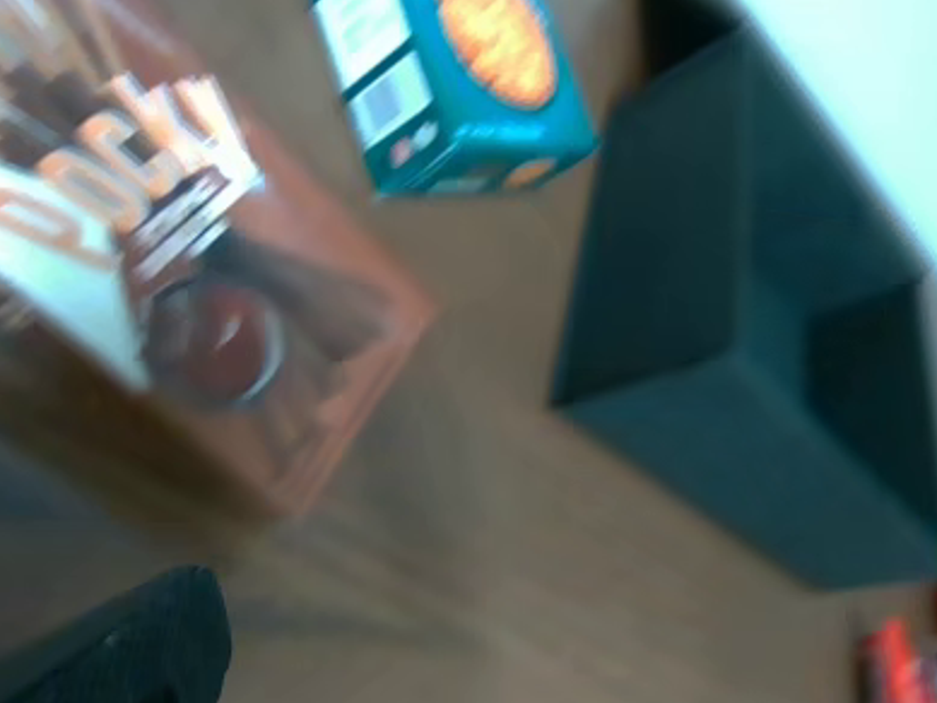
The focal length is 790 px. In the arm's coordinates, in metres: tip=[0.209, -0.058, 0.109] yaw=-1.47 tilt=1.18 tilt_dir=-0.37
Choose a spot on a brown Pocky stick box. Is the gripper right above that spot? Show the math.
Brown Pocky stick box: at (25, 111)
Where the gripper would land: (144, 671)
Offset right in the image ≈ -0.063 m
Offset up in the image ≈ 0.100 m
Image right, in the arm's axes = (cos(yaw), sin(yaw)) = (cos(-1.47), sin(-1.47)) = (0.101, -0.995)
Image up, in the arm's axes = (-sin(yaw), cos(yaw)) = (0.995, 0.101)
Move = offset right * image right + offset up * image up = -0.063 * (0.101, -0.995) + 0.100 * (0.995, 0.101) = (0.093, 0.073) m
Target = tip + move = (0.209, -0.058) + (0.093, 0.073) = (0.302, 0.015) m
Distance to move = sqrt(0.093^2 + 0.073^2) = 0.118 m
Lined up (within 0.02 m)? 0.118 >= 0.02, so no
